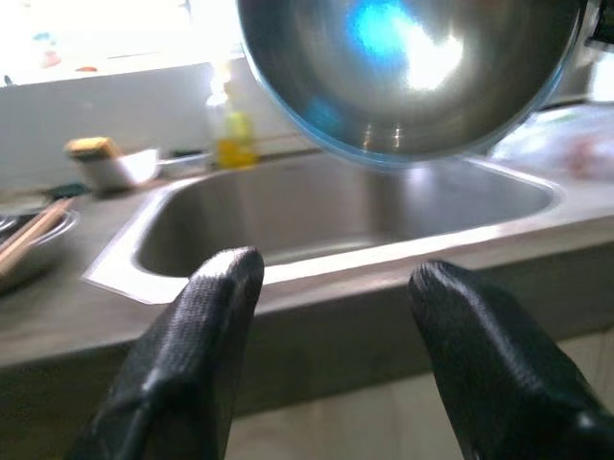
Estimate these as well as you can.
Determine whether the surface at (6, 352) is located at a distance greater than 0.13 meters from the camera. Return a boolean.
true
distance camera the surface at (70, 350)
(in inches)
9.0 inches
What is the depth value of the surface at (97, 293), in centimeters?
29.2 centimeters
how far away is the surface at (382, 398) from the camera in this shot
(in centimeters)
29.0 centimeters
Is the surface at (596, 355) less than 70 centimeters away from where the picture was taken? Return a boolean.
true
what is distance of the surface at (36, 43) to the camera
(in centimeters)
86.1 centimeters
